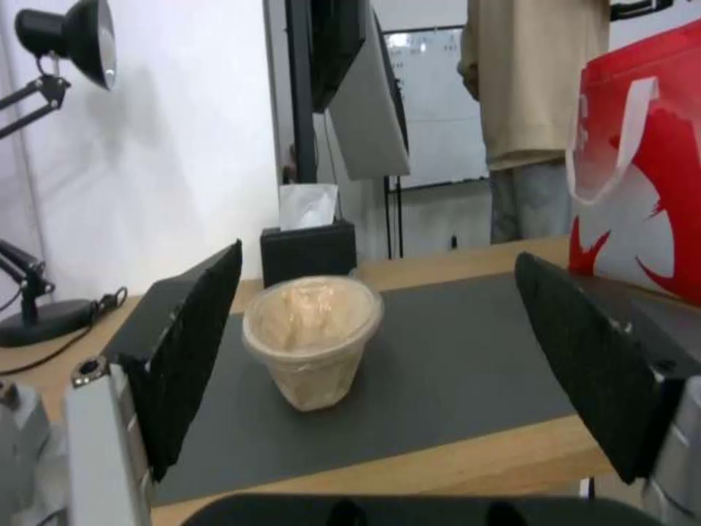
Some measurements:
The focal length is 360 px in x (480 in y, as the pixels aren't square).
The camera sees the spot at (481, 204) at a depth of 3.27 meters.
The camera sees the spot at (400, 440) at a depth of 0.32 meters.
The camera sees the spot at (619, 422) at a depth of 0.08 meters.
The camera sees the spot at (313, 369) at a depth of 0.31 meters.
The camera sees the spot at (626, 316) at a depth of 0.08 meters.
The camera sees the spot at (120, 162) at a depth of 0.83 meters.
